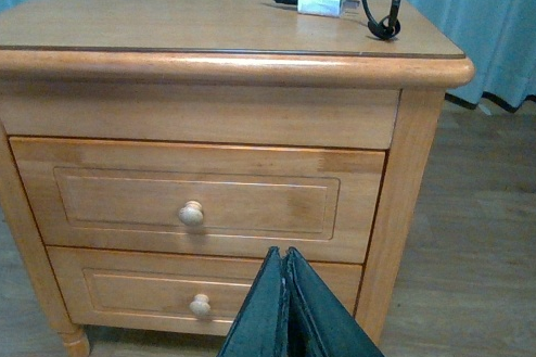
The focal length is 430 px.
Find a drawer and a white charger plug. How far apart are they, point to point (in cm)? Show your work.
Drawer: at (107, 200), depth ≈ 46.3 cm
White charger plug: at (323, 1), depth ≈ 45.5 cm
Difference in the image plane ≈ 31.2 cm
Depth difference = 46.3 - 45.5 = 0.8 cm
Distance = √(difference in the image plane² + depth difference²) = √(31.2² + 0.8²) = 31.2 cm
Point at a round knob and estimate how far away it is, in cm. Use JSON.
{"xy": [191, 212], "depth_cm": 43.7}
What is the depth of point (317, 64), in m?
0.350
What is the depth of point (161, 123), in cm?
40.7
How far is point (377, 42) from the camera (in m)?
0.372
